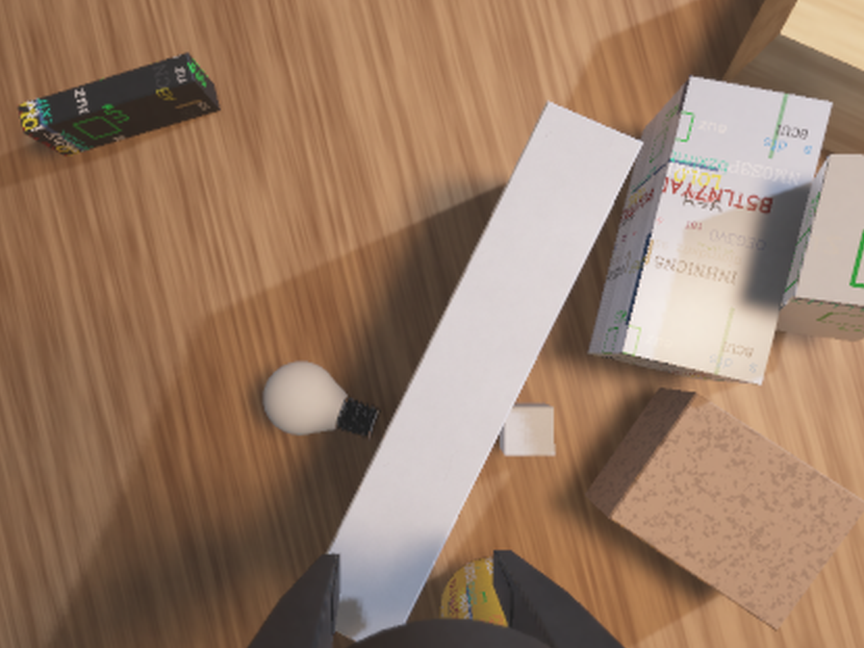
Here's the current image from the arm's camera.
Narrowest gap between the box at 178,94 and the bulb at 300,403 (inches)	5.4
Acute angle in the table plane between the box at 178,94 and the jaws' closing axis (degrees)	13
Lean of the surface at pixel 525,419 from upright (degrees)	90
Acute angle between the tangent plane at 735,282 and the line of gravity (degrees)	90
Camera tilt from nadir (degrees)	4
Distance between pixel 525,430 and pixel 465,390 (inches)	2.6
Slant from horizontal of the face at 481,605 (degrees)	90
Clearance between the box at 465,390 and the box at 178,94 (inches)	6.0
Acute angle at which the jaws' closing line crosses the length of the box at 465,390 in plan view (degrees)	63
